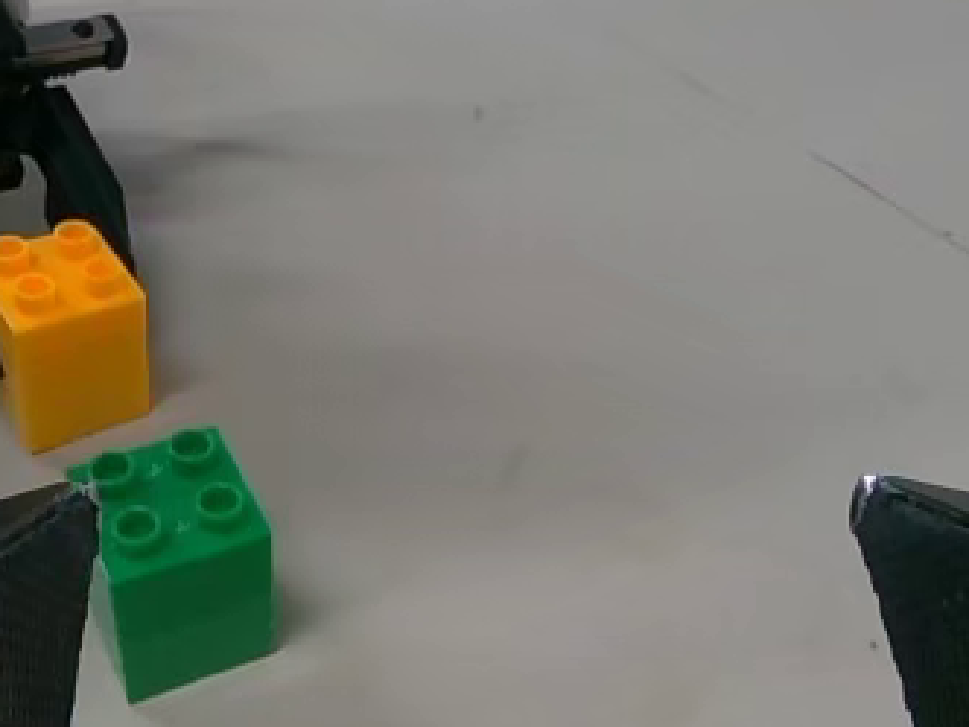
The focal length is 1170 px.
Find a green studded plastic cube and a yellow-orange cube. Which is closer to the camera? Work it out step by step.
Green studded plastic cube: at (185, 562), depth ≈ 20.1 cm
Yellow-orange cube: at (68, 313), depth ≈ 24.7 cm
Depths: 20.1 < 24.7
Closer to the camera: green studded plastic cube
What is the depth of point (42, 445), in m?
0.263
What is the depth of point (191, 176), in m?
0.352
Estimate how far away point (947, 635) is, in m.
0.087
